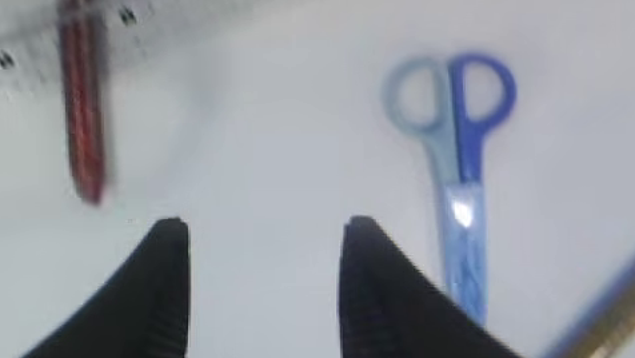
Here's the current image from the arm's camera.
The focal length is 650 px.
Operator: If the wrist turned the camera toward the scissors, would it be turning left or right? Format: JSON
Robot: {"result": "right"}
Operator: In a horizontally flipped print of this photo, which half, right or left, should you tell a friend to check for the scissors? Format: JSON
Robot: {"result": "left"}
